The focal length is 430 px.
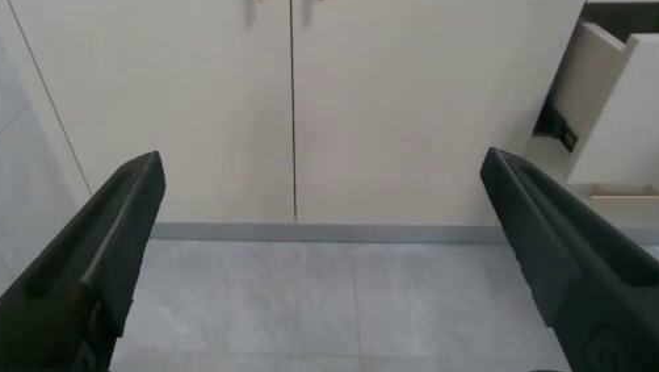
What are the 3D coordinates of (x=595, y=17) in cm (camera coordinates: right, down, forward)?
(34.4, -21.9, 58.5)

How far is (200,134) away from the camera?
0.66 metres

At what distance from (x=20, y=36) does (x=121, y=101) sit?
14.9cm

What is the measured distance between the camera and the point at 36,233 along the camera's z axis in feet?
2.05

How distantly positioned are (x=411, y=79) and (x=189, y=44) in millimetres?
306

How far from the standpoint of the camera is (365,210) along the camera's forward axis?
2.565 feet

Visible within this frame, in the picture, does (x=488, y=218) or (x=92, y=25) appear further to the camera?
(x=488, y=218)

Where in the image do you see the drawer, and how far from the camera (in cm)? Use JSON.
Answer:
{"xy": [651, 108], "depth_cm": 54.4}

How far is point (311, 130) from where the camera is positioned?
66.1cm

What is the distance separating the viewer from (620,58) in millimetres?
510

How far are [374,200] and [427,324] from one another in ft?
0.79

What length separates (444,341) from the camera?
76.0cm

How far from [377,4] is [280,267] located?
529mm

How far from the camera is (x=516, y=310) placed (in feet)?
2.65

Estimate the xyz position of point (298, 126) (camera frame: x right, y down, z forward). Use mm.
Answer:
(-48, -90, 656)

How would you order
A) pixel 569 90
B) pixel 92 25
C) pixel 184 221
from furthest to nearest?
pixel 184 221 > pixel 569 90 > pixel 92 25

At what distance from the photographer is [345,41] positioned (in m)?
0.57

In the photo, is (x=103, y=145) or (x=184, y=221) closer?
(x=103, y=145)
